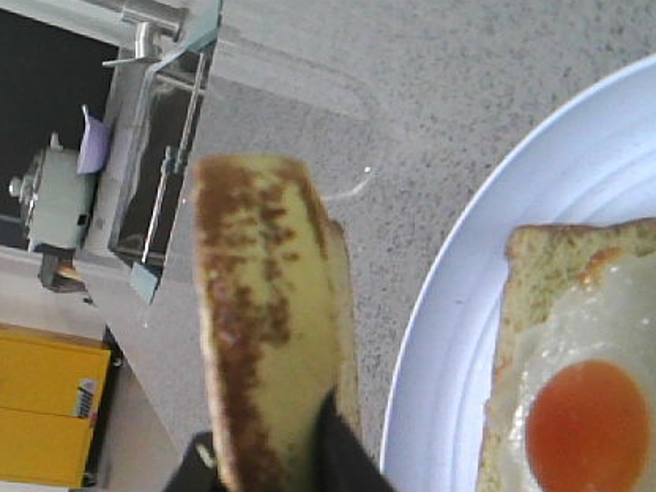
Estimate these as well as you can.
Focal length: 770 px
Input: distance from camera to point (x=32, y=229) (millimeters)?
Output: 1837 mm
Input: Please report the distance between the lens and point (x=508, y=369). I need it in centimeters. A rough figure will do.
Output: 24 cm
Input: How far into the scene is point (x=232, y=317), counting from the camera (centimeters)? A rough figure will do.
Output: 10 cm
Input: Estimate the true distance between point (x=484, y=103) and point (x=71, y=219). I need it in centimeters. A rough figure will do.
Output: 165 cm
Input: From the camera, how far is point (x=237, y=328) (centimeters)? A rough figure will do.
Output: 10 cm
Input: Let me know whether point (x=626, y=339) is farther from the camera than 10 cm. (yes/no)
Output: yes
